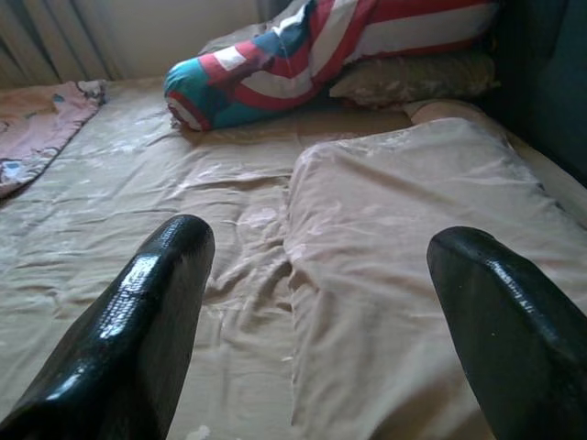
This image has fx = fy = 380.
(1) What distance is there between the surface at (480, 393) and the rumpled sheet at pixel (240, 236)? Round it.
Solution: Somewhere around 0.62 m.
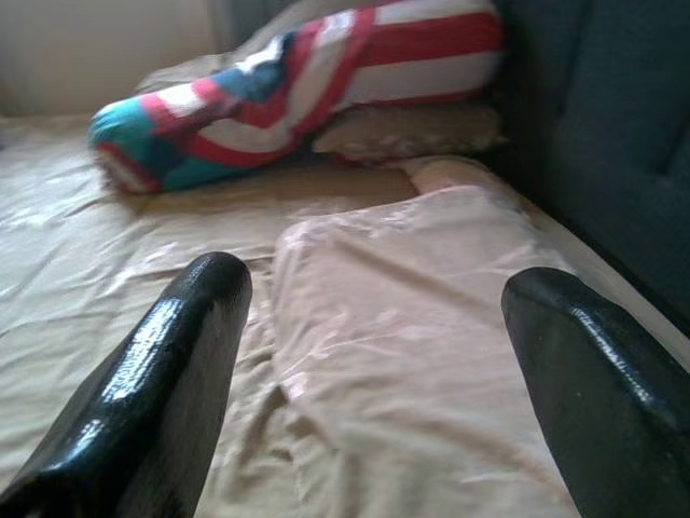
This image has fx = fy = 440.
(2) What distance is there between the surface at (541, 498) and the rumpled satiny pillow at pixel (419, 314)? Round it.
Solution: Somewhere around 0.21 m.
